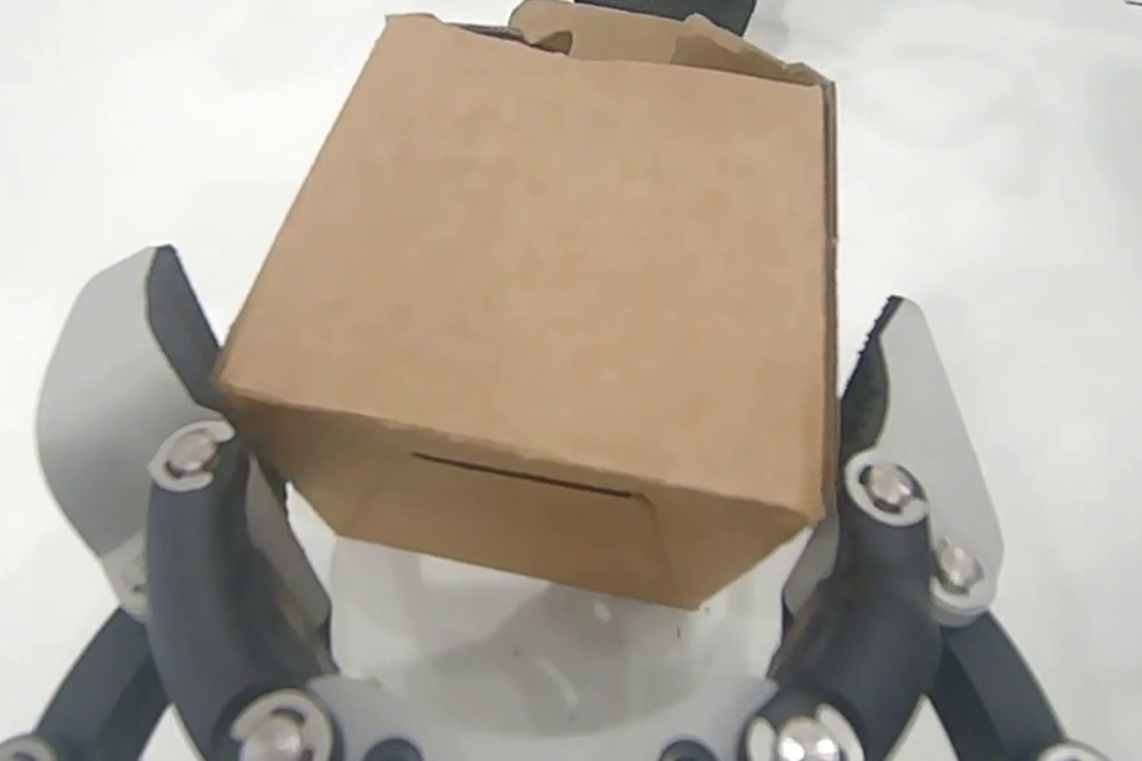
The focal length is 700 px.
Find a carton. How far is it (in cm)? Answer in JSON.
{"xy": [564, 289], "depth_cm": 9.9}
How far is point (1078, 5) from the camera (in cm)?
27.8
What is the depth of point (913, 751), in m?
0.139
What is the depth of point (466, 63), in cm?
12.4
